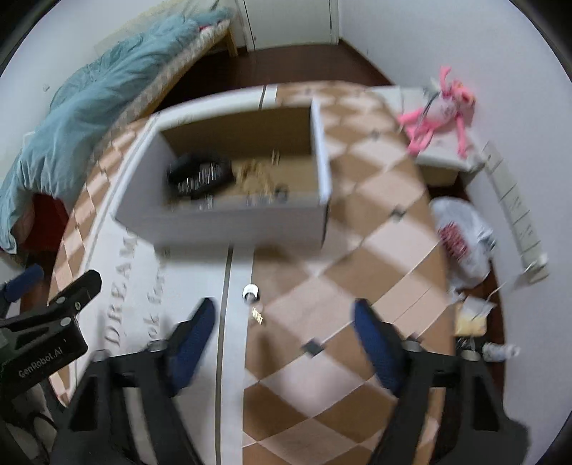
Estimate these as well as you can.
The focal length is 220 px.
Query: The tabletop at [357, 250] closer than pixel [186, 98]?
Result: Yes.
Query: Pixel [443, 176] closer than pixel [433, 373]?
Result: No.
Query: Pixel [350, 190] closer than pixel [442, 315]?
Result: No.
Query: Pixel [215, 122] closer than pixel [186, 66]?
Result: Yes.
